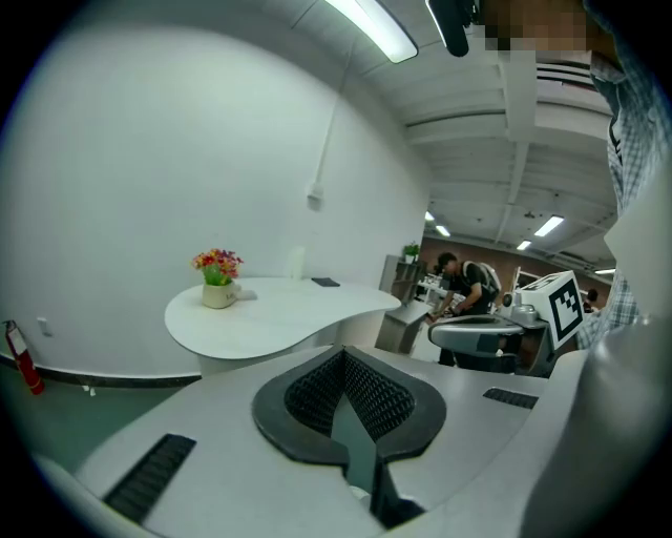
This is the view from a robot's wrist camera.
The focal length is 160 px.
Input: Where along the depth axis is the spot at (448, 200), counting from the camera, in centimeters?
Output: 288.8 cm
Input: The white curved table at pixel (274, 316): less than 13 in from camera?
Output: Nope
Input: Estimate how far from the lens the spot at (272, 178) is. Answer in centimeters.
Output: 79.1 cm
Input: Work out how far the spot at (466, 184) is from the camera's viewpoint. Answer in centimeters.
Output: 211.1 cm
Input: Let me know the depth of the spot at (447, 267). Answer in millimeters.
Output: 1690 mm
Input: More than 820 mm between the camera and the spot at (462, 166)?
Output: Yep
